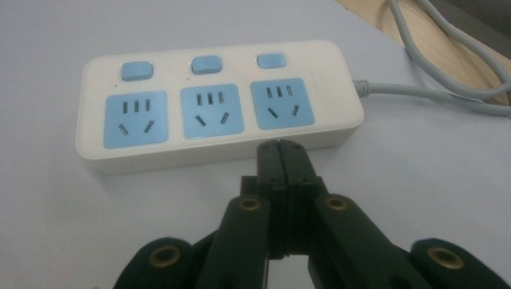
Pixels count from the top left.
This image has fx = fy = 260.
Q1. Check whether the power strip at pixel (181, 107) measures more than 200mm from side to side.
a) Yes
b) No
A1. b

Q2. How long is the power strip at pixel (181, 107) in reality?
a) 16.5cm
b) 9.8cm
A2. a

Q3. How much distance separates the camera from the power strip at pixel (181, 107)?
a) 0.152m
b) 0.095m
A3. a

